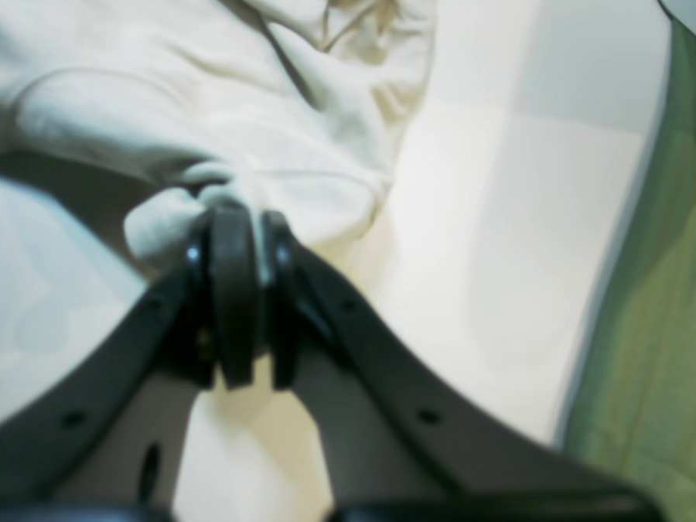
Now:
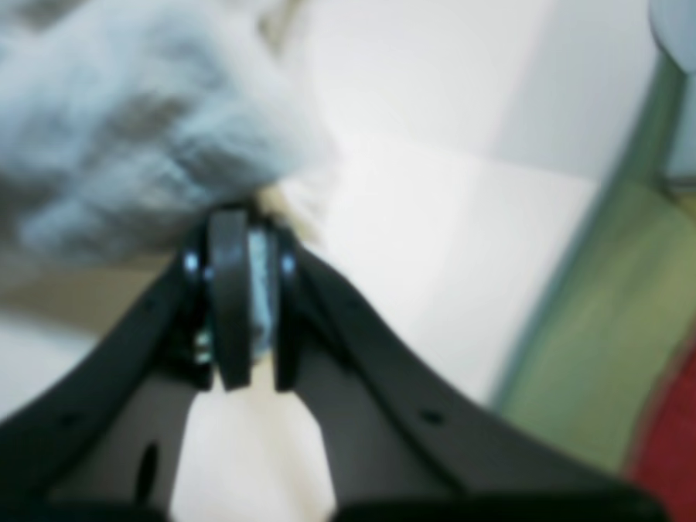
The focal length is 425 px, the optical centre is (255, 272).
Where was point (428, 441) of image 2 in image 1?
on the gripper
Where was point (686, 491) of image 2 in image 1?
out of view
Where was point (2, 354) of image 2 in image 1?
[46, 276]
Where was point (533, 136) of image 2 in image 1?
[563, 105]
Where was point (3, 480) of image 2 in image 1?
on the gripper
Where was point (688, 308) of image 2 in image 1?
out of view
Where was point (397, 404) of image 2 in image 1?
on the gripper
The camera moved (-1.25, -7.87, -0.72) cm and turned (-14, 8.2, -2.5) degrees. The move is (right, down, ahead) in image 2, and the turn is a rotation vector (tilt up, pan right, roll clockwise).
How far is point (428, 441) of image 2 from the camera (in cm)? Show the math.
In image 1: it moves with the camera, so can't triangulate
Depth by eye ~ 5.2 cm
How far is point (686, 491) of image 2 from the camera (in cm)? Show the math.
In image 1: out of view, so can't triangulate
Depth by eye ~ 39.8 cm
